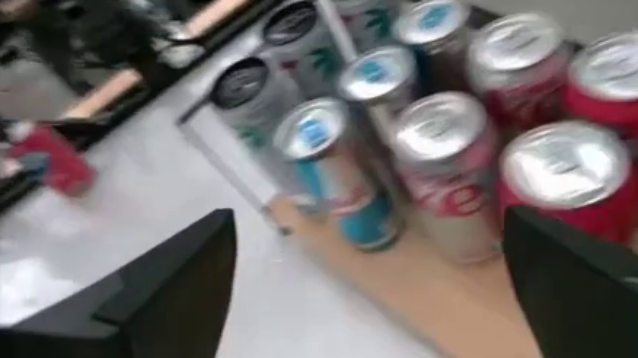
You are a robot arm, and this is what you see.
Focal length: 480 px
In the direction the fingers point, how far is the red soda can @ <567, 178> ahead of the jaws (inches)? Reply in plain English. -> Projected onto the approach axis, the distance from the fingertips to the red soda can @ <567, 178> comes to 4.5 in.
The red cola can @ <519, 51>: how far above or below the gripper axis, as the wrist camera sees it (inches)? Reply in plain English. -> In the tool frame, the up-or-down offset from the tool line to the red cola can @ <519, 51> is 0.4 in up.
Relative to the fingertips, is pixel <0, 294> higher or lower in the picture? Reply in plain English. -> In the picture, pixel <0, 294> appears lower than the fingertips.
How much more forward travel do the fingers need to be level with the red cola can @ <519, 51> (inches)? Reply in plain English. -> Looking down the gripper's axis, the fingertips are behind the red cola can @ <519, 51> by 8.1 in.
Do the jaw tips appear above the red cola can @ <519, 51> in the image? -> No.
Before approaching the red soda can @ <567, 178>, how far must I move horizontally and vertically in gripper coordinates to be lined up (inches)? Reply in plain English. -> To line the gripper up with the red soda can @ <567, 178> in its own frame, it should move 4.2 in right and 1.4 in down.
